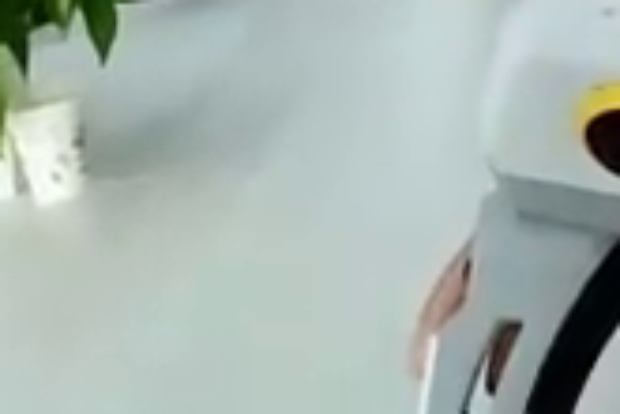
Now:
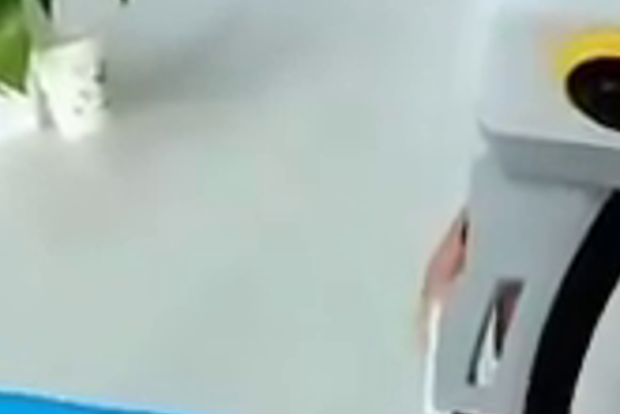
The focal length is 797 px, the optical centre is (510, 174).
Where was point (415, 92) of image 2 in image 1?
[405, 160]
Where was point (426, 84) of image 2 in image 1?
[416, 152]
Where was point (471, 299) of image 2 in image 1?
moved
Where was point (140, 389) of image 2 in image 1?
out of view
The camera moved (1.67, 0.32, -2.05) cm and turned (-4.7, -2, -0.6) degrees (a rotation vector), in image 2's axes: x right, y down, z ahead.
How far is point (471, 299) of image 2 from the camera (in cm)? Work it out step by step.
Match in image 1: it moved, so can't triangulate
Depth by eye ≈ 18.1 cm
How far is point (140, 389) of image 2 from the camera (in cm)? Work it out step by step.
Match in image 1: out of view, so can't triangulate
Depth by eye ≈ 31.8 cm
